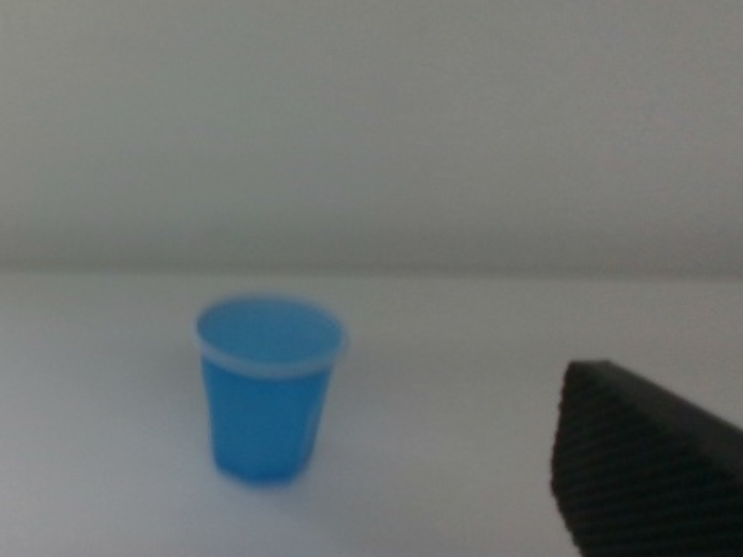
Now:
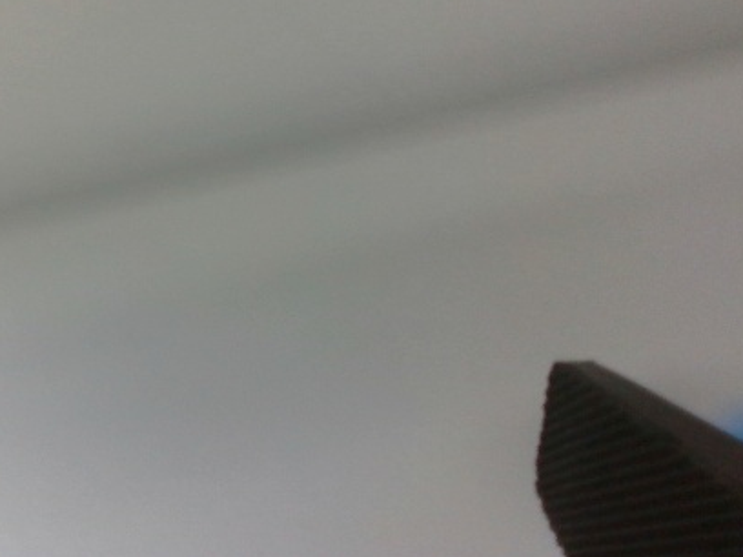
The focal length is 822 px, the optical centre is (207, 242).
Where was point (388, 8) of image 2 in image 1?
[491, 139]
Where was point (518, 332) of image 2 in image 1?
hidden
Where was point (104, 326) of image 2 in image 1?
[145, 362]
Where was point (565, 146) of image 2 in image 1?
[665, 308]
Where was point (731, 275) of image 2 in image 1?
out of view
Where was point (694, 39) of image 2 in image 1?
out of view
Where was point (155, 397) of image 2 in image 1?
[189, 434]
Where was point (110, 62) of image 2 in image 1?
[205, 131]
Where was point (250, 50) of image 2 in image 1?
[345, 150]
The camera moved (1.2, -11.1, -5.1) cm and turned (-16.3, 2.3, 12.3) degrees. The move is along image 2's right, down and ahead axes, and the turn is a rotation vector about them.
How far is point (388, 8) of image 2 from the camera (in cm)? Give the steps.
Match in image 1: (491, 139)
Lens distortion: small
Without the rotation = (491, 139) rotated by (16.3, -2.3, -12.3) degrees = (422, -171)
Shift in y = -171 − 8 = -179 px
Pixels from centre = -171 − 242 = -413 px
Depth = (focal length × move down − pixels from centre × move ahead) ÷ shift = (822 × (-11.1) − (-413) × (-5.1)) ÷ (-179) = (-9124.2 − 2106.3) ÷ (-179) = -11230.5 ÷ (-179) = 62.7 cm
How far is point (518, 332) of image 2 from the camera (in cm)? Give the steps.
Match in image 1: hidden, so can't triangulate
Estimated depth ≈ 48.7 cm
